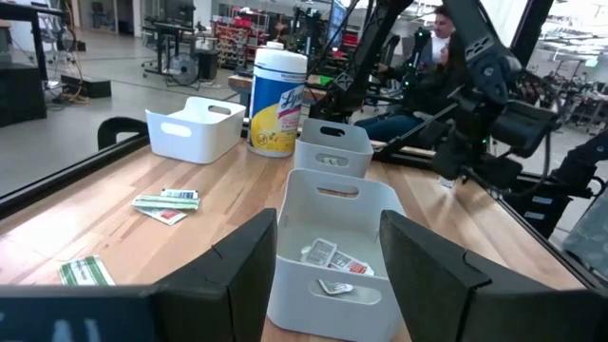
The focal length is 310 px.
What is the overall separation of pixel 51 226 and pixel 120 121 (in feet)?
1.143

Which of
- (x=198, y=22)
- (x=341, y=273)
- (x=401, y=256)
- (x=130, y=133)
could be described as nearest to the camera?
(x=401, y=256)

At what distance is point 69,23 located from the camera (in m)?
3.745

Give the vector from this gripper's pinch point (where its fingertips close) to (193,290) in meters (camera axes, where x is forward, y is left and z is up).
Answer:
(-0.054, 0.031, -0.002)

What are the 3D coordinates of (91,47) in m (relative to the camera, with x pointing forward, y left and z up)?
(4.652, 3.283, 1.921)

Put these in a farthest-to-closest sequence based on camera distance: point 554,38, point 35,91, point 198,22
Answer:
point 198,22 → point 554,38 → point 35,91

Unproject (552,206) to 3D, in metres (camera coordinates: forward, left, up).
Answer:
(0.757, -0.613, -0.082)

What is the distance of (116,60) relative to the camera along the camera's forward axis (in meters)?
4.711

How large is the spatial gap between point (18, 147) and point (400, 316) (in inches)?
124.08

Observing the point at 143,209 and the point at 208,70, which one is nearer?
the point at 143,209

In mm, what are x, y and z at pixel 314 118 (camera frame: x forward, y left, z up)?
(743, -21, 133)

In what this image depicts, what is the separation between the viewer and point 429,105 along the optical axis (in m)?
1.853

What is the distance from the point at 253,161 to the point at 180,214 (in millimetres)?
247

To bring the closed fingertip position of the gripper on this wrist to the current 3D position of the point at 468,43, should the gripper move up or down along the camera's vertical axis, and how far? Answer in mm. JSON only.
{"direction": "up", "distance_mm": 227}

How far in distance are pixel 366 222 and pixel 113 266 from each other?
0.315 m

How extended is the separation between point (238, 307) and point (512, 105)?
0.531m

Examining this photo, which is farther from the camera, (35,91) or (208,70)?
(208,70)

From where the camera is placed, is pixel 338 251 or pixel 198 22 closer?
pixel 338 251

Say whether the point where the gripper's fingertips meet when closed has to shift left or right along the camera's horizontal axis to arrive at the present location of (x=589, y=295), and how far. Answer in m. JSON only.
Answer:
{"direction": "right", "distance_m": 0.025}

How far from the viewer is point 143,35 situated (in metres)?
4.980

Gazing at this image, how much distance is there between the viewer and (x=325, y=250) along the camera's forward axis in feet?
1.336

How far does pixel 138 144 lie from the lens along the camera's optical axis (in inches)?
24.71

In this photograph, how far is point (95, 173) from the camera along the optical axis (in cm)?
50.9

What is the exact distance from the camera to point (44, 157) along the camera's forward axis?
7.513 ft

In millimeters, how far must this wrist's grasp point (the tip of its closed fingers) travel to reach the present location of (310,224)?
346

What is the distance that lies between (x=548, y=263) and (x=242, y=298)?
21.78 inches

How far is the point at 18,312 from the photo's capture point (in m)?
0.034
